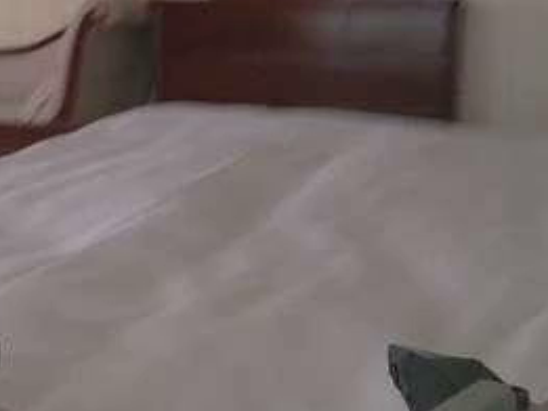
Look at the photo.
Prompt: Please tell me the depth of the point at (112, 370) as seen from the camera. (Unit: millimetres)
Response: Relative to the camera, the point at (112, 370) sits at a depth of 481 mm.

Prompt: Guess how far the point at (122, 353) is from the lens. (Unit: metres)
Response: The estimated depth of the point at (122, 353) from the camera is 0.50 m.

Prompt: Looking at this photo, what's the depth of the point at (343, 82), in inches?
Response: The estimated depth of the point at (343, 82) from the camera is 118 in.

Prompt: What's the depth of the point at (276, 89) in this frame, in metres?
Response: The depth of the point at (276, 89) is 3.07 m.

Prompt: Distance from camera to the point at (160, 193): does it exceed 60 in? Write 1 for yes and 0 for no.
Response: 0

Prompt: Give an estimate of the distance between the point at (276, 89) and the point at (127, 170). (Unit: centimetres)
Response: As the crow flies, the point at (276, 89) to the point at (127, 170) is 214 cm.

